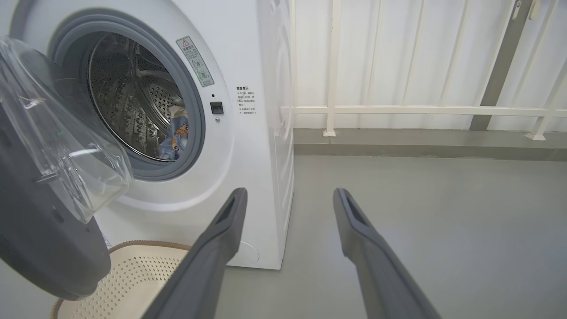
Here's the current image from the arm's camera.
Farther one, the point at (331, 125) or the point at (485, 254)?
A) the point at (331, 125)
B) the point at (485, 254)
A

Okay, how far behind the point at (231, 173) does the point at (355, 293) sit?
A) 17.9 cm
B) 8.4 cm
B

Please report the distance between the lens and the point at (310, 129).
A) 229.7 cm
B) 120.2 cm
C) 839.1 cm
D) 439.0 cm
B

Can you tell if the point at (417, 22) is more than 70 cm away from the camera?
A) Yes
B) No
A

